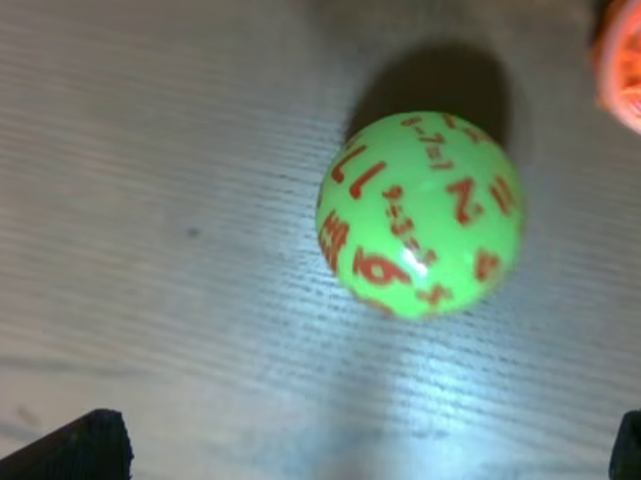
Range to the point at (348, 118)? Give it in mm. 200
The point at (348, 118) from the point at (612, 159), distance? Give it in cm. 9.9
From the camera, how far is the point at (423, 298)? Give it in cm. 15.3
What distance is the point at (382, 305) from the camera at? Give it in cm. 16.2
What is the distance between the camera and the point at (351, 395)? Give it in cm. 24.6
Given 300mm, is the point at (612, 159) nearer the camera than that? yes
